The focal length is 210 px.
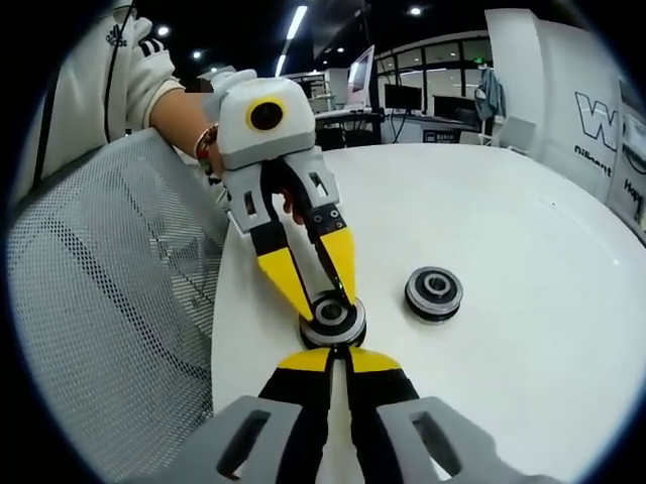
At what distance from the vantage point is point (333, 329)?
0.388 feet

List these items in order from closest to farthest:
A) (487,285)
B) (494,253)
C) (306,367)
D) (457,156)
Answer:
(306,367) → (487,285) → (494,253) → (457,156)

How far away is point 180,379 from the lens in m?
0.106

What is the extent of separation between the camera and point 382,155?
49.1 centimetres

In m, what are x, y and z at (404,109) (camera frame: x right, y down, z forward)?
(0.885, -1.694, 2.109)

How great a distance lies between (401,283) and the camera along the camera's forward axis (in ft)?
0.539

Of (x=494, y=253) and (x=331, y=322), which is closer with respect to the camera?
(x=331, y=322)

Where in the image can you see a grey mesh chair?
[112, 304]

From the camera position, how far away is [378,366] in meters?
0.082

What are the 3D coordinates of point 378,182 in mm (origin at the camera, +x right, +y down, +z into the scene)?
(77, -110, 341)

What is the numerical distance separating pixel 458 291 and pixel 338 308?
0.084m

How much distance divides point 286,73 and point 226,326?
5.821 m

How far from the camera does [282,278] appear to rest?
12.6 centimetres

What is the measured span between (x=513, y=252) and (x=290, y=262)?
229mm

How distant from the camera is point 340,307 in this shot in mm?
129

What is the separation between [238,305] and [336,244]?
0.321 feet

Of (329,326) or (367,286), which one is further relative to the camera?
(367,286)

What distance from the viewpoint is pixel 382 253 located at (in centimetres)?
19.6

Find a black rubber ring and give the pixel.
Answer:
(333,321)
